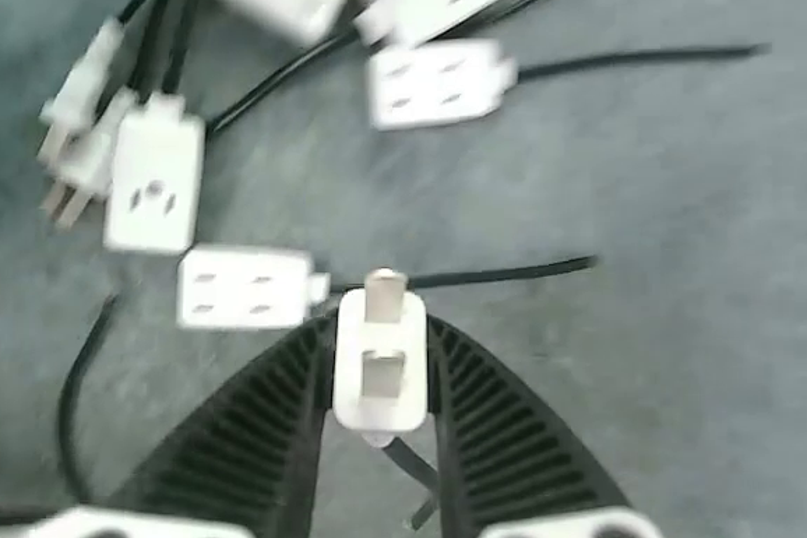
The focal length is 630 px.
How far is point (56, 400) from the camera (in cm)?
25.8
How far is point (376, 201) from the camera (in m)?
0.275
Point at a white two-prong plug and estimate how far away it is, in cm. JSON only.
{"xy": [381, 317], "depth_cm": 12.4}
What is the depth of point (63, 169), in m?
0.232
